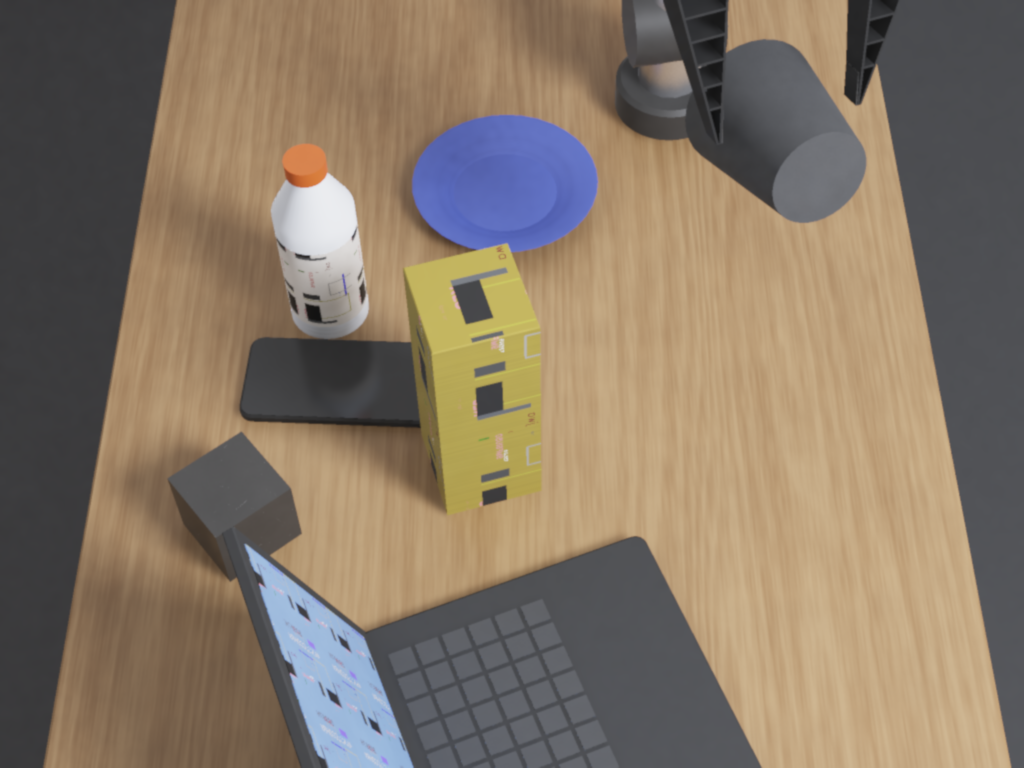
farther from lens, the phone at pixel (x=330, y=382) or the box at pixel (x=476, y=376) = The phone
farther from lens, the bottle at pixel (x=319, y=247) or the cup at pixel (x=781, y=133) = The bottle
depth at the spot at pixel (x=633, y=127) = 137.1 cm
